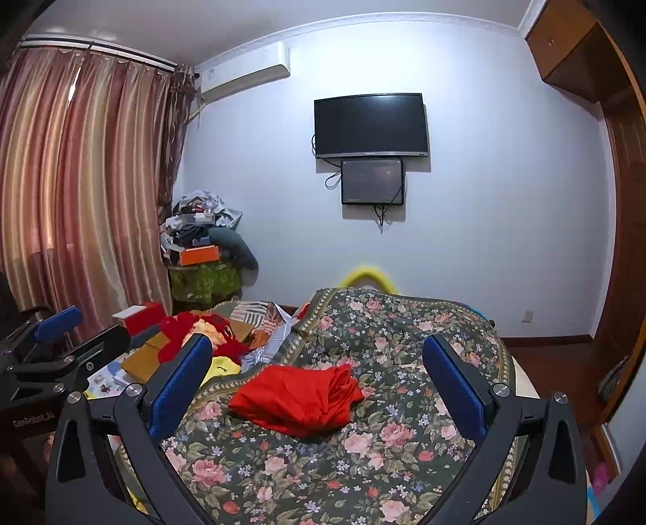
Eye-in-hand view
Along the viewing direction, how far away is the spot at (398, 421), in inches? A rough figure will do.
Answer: 16 in.
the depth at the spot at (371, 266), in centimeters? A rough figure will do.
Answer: That's 164 cm.
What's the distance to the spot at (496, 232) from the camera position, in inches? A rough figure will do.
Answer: The spot at (496, 232) sits about 51 in away.
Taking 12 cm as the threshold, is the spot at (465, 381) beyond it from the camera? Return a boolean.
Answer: False
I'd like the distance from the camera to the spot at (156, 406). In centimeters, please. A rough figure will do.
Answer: About 6 cm from the camera.
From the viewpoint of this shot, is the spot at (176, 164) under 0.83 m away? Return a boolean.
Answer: False
